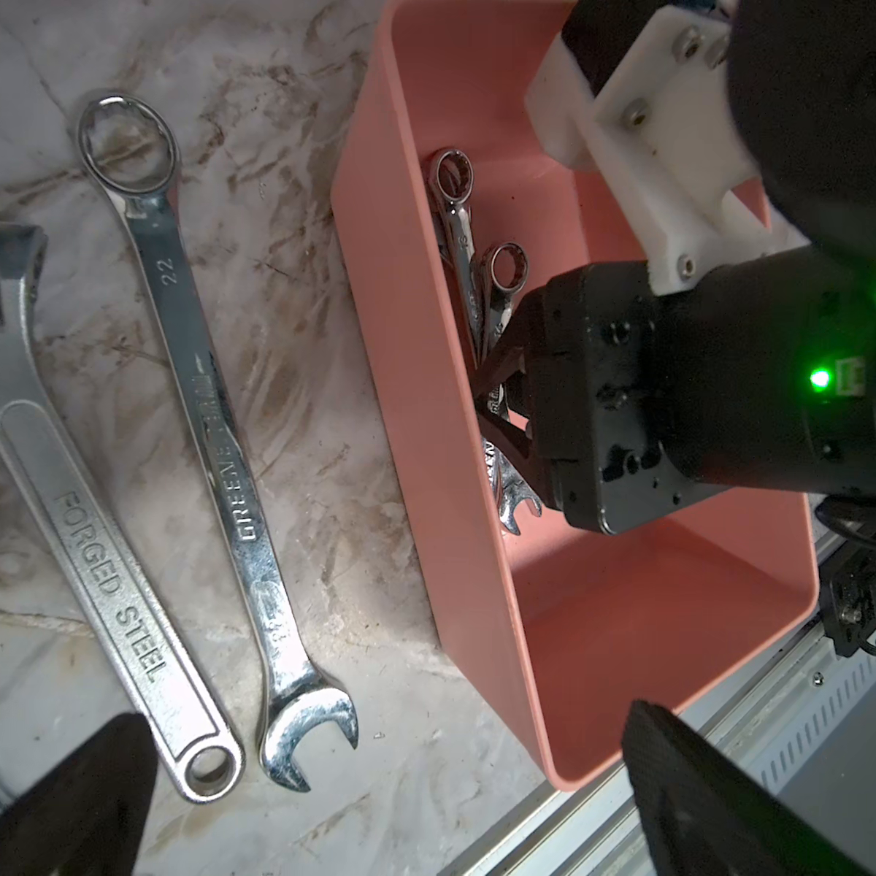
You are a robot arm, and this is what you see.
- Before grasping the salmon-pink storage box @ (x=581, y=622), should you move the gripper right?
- Yes
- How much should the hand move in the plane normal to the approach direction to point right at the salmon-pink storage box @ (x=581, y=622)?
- Go 94 mm to the right and 91 mm down.
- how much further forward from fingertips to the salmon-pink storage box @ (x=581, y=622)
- 118 mm ahead.
